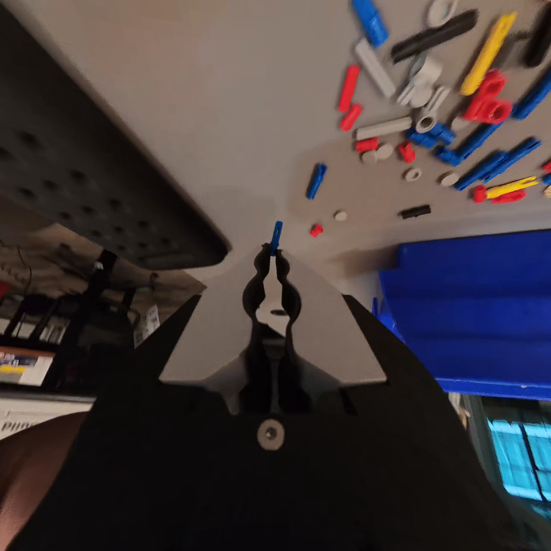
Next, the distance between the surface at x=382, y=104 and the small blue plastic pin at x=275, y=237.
approx. 8.3 centimeters
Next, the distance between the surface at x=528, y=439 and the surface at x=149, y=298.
approx. 745.9 centimeters
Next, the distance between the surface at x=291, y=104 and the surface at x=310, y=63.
approx. 1.6 centimeters
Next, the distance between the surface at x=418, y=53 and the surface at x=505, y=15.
approx. 2.5 centimeters
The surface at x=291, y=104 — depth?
approx. 10.4 centimeters
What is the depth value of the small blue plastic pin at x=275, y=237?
approx. 14.8 centimeters
